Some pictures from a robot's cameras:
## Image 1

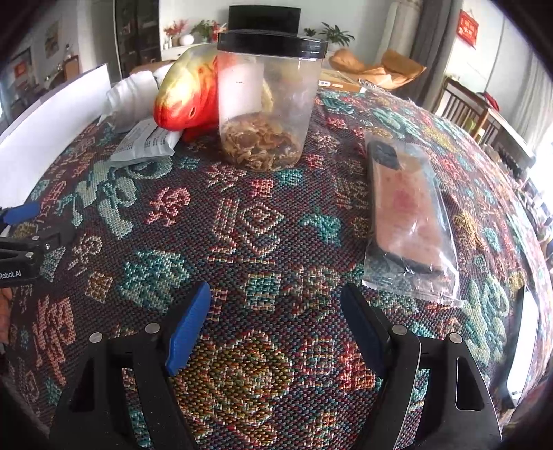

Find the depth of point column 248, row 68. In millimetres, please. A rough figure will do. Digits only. 117
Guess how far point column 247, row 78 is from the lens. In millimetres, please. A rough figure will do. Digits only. 125
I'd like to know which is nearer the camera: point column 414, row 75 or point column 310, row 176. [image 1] point column 310, row 176
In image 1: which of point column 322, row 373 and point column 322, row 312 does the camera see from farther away point column 322, row 312
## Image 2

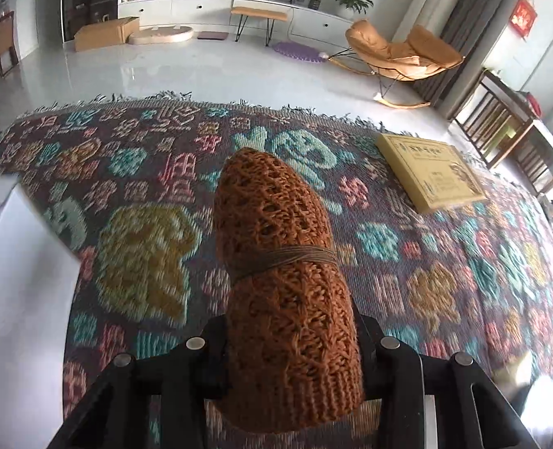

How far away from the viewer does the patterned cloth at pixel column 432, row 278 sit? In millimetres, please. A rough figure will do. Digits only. 212
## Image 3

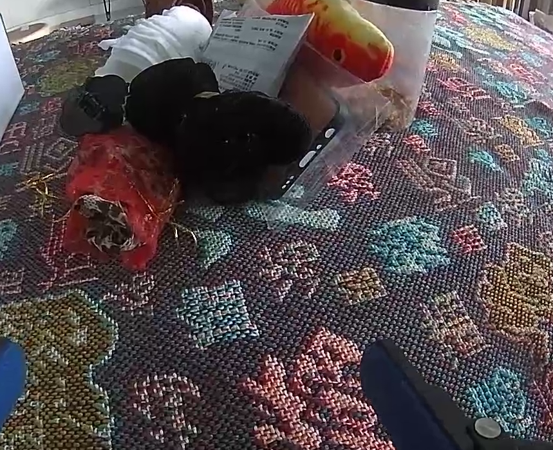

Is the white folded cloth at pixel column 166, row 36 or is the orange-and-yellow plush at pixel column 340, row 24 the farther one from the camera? white folded cloth
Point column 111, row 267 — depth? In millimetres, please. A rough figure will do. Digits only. 213
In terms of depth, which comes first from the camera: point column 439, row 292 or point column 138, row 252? point column 138, row 252
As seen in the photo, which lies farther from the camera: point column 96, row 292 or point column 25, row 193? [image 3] point column 25, row 193
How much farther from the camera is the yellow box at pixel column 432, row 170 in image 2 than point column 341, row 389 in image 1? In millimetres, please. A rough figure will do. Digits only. 185
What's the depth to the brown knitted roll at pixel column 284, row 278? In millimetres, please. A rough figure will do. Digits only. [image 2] 81
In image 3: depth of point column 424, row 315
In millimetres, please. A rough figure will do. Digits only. 200
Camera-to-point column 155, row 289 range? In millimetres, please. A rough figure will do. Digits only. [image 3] 204
